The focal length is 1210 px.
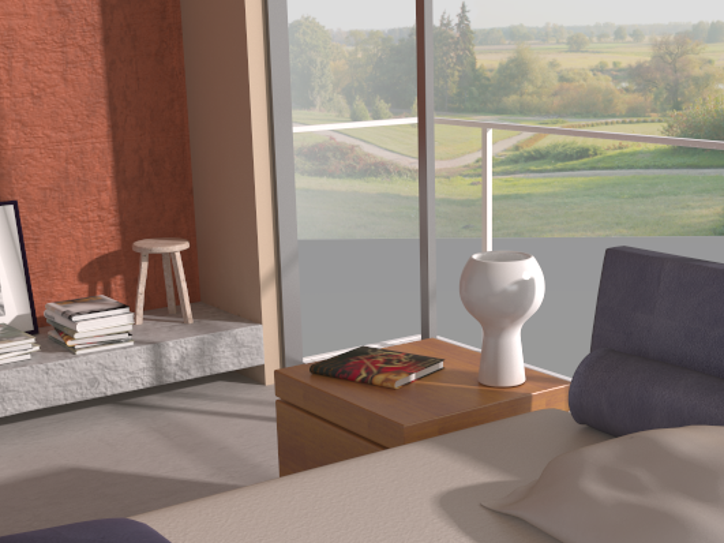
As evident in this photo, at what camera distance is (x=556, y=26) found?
21244mm

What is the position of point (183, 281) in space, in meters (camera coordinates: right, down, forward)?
(-0.76, 0.05, 5.20)

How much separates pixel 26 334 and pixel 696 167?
18342mm

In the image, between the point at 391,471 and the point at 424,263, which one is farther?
the point at 424,263

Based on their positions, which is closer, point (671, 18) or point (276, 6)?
point (276, 6)

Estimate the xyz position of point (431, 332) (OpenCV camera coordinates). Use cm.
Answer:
(25, 22, 440)

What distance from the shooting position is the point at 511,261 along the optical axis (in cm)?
324

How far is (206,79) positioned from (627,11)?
17037 millimetres

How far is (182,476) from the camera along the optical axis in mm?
4164

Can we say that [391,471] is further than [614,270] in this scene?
No

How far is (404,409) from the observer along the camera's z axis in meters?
3.01

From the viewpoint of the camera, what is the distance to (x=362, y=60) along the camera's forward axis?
71.2ft

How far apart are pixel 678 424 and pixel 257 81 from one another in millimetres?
2914

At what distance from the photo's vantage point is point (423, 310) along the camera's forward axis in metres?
4.40

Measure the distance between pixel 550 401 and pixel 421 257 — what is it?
131 centimetres

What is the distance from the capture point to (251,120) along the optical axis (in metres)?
4.99

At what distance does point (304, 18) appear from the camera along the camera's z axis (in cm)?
2164

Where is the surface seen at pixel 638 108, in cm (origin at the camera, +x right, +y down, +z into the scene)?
(486, -285, 2136)

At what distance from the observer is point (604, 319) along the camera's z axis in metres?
2.94

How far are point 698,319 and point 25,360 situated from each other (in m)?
2.87

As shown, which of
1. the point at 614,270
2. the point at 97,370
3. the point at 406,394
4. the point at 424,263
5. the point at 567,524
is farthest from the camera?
the point at 97,370

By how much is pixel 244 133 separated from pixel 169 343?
0.92 metres

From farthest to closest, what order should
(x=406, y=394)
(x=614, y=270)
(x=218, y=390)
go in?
(x=218, y=390) > (x=406, y=394) > (x=614, y=270)
